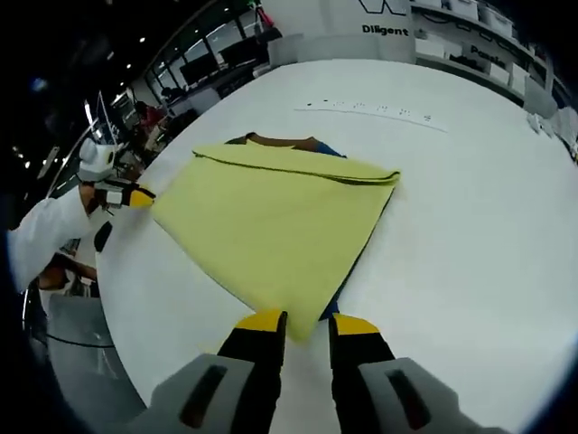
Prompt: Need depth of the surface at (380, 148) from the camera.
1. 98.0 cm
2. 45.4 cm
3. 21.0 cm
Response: 3.

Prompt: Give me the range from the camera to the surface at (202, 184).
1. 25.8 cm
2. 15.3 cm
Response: 1.

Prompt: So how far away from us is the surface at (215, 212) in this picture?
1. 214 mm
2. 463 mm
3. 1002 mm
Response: 1.

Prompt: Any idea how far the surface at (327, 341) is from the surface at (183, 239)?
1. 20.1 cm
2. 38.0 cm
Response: 1.

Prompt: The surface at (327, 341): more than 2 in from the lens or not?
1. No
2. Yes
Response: 2.

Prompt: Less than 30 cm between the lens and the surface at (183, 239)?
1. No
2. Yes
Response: 2.

